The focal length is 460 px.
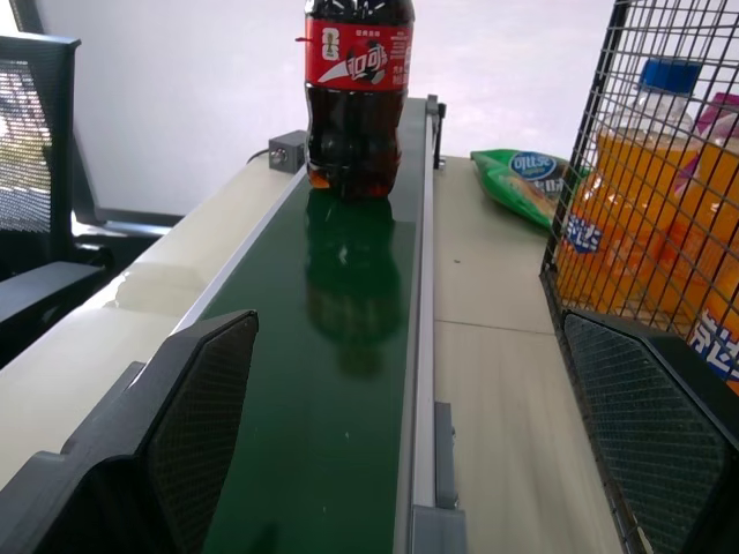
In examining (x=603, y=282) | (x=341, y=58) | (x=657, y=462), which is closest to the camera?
(x=657, y=462)

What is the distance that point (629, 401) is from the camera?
0.252ft

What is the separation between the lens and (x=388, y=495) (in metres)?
0.119

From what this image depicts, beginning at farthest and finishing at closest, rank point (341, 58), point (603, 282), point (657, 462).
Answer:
point (603, 282) > point (341, 58) > point (657, 462)

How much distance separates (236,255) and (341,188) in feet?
0.297

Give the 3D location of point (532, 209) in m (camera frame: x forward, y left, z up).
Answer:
(0.427, -0.153, 0.066)

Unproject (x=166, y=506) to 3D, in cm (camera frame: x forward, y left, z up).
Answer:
(6.0, 2.7, -3.0)

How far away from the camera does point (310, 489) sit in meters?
0.117

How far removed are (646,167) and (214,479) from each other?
27.4cm

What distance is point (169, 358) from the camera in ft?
0.238

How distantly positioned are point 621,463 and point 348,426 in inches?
3.03

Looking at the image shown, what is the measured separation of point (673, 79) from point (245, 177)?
443 mm

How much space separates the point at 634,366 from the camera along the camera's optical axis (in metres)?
0.076

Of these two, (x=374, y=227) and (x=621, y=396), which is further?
(x=374, y=227)

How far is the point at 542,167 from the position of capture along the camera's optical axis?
53.0 centimetres

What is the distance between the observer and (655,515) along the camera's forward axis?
0.070 m

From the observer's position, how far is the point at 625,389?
7.8cm

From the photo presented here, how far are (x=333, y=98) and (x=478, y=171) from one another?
33.4 centimetres

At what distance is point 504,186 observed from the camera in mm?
429

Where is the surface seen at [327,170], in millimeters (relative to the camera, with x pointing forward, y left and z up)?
(281, 26, 68)

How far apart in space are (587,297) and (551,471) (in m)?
0.133

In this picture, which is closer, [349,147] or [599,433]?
[599,433]
